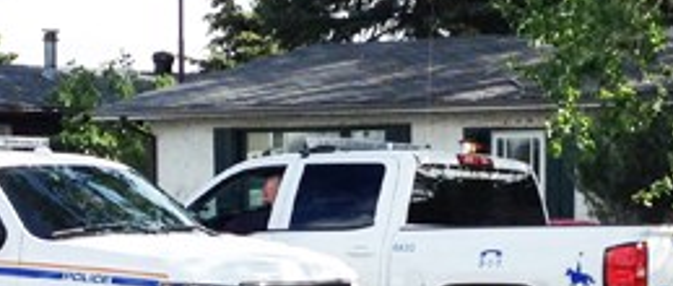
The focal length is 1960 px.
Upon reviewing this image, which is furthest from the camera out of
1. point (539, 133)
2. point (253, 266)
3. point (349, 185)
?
point (539, 133)

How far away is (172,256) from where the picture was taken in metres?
11.8

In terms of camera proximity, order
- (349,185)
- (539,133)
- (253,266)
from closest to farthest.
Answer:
(253,266), (349,185), (539,133)

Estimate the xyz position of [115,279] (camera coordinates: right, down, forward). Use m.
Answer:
(-1.32, 0.82, 11.74)

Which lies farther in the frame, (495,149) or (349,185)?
(495,149)

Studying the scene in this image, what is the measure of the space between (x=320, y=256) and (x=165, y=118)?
48.1 feet

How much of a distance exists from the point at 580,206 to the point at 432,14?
1950cm

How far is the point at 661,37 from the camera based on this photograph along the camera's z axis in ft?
47.9

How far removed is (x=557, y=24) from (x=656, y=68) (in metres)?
1.15

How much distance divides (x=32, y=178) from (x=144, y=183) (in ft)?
3.61

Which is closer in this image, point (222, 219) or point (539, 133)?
point (222, 219)

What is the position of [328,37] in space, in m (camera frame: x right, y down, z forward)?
(-0.17, -2.36, 44.10)

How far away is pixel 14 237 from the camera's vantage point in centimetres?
1222

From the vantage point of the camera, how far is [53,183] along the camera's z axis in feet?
42.1

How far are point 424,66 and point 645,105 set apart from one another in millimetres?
12248

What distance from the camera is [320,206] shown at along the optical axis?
47.2 feet

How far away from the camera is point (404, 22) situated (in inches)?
1723

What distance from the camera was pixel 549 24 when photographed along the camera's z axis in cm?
1452

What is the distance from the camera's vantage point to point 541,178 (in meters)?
24.1

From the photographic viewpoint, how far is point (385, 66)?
91.1 feet

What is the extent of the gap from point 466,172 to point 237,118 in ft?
39.9

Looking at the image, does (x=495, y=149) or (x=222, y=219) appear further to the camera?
(x=495, y=149)

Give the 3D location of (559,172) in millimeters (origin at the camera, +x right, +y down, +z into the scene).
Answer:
(2723, 364, 23916)
